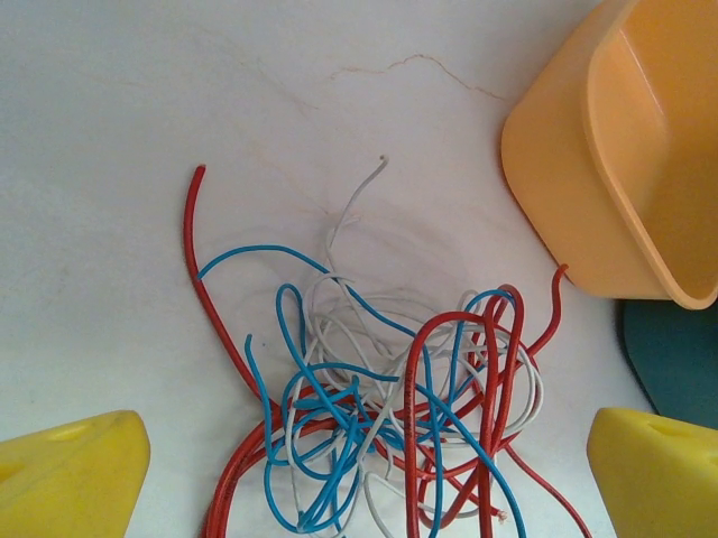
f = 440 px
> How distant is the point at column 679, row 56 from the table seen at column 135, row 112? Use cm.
Approximately 40.3 centimetres
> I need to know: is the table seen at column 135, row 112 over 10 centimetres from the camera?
Yes
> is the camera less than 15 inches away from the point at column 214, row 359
Yes
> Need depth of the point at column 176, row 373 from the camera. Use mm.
Approximately 153 millimetres
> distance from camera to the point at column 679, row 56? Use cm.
Approximately 34.9 centimetres
